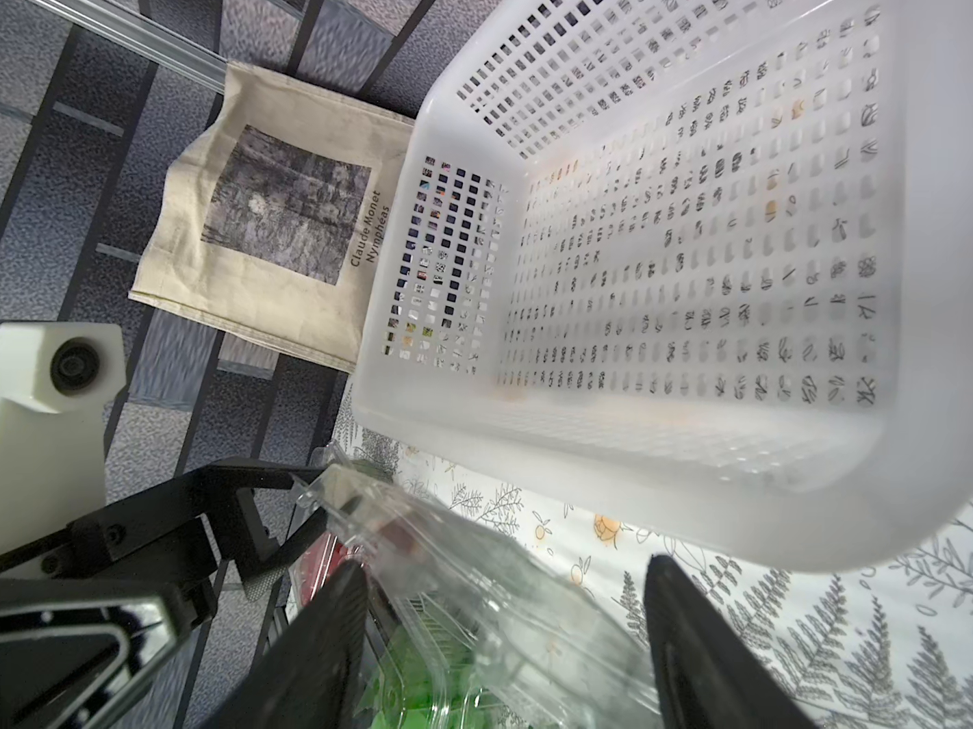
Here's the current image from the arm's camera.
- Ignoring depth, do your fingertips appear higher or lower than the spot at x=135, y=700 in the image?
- higher
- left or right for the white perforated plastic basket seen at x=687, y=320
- right
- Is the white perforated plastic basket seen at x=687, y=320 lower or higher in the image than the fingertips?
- higher
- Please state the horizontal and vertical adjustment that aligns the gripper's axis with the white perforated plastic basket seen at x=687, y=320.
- 0.099 m right / 0.021 m down
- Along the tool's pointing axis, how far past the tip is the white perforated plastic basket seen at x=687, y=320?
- around 0.159 m
